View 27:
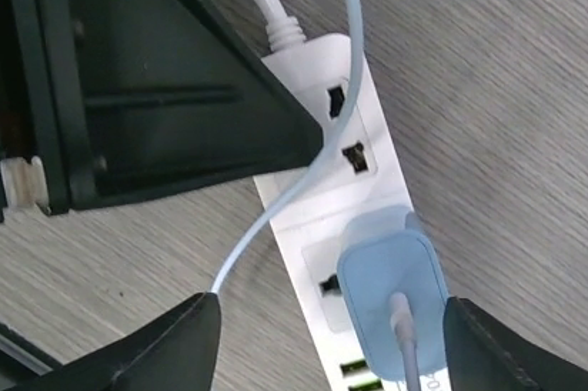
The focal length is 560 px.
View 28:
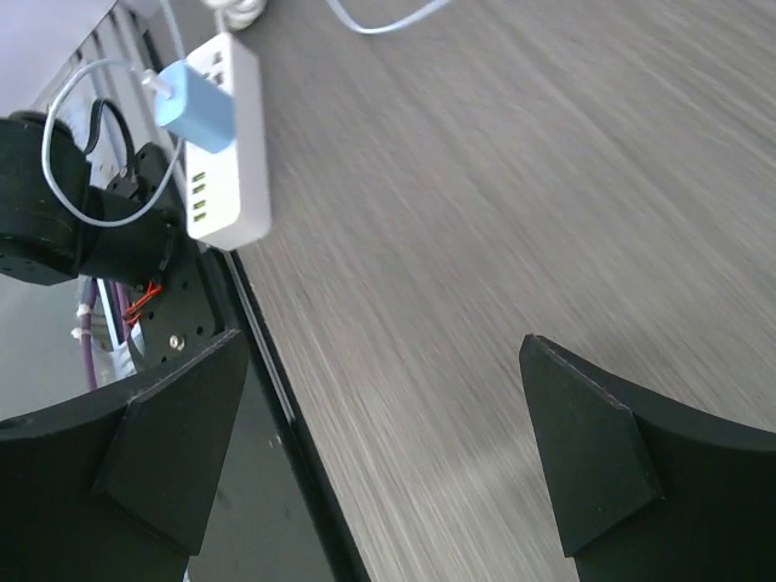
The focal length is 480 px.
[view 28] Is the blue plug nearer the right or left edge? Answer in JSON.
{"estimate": "left"}
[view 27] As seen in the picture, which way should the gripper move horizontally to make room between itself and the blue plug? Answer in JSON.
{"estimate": "left"}
